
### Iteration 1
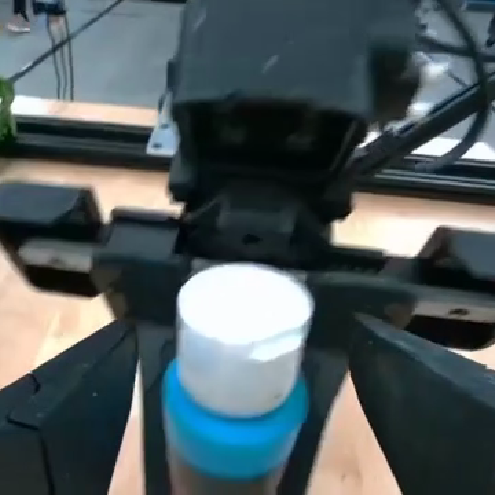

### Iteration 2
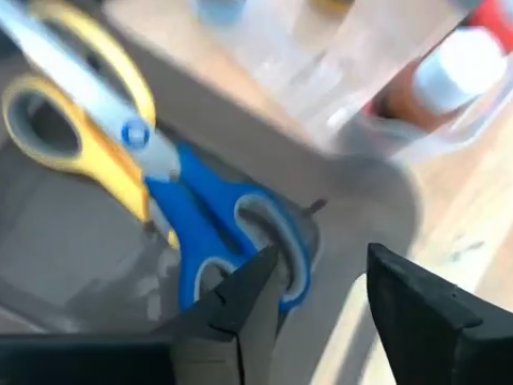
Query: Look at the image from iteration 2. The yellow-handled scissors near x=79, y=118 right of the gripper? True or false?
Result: false
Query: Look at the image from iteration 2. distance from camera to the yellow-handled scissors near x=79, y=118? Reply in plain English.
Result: Somewhere near 0.151m.
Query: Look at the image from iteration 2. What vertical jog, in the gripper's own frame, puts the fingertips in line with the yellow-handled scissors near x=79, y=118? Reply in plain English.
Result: Jog 0.036m up.
